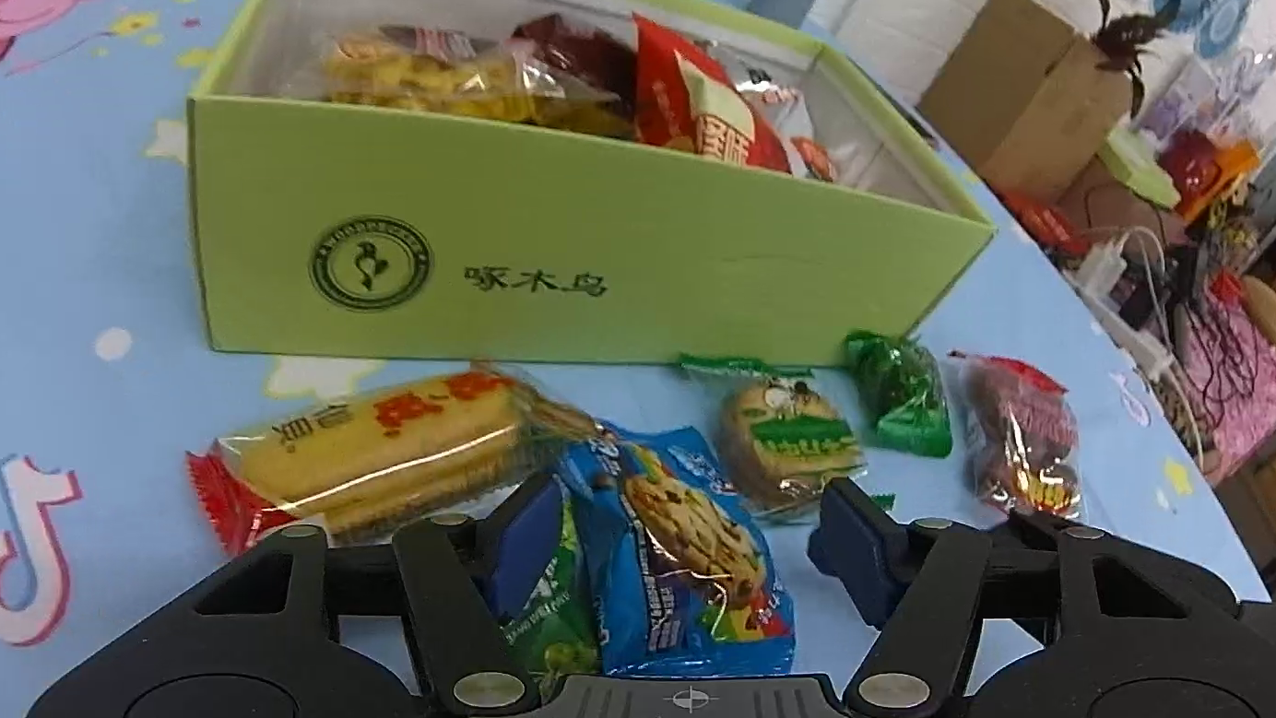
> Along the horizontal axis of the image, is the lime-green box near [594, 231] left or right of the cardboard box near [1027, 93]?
Left.
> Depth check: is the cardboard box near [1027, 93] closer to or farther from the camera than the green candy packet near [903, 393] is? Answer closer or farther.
Farther.
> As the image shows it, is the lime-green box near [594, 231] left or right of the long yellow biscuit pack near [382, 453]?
Right.
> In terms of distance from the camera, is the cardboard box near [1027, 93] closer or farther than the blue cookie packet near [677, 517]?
Farther.
